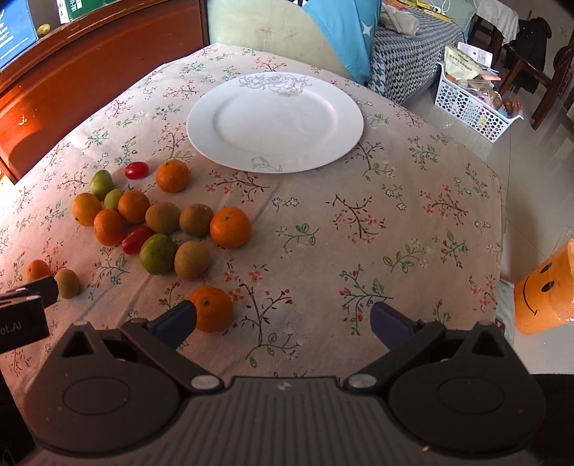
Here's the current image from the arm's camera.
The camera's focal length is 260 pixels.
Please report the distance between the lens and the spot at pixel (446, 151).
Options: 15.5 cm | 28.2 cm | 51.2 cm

28.2 cm

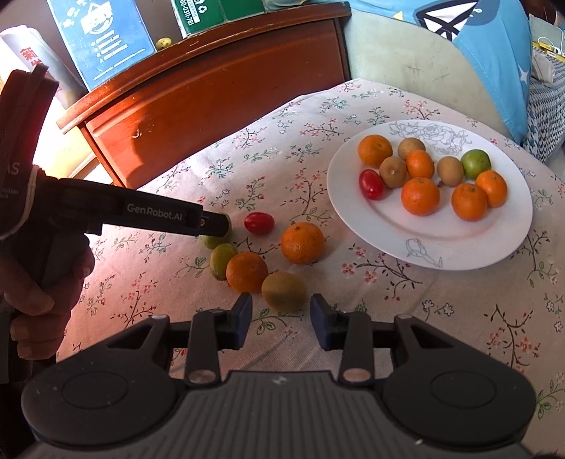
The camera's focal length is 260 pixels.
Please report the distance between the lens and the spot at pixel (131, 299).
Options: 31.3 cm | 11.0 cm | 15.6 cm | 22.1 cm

22.1 cm

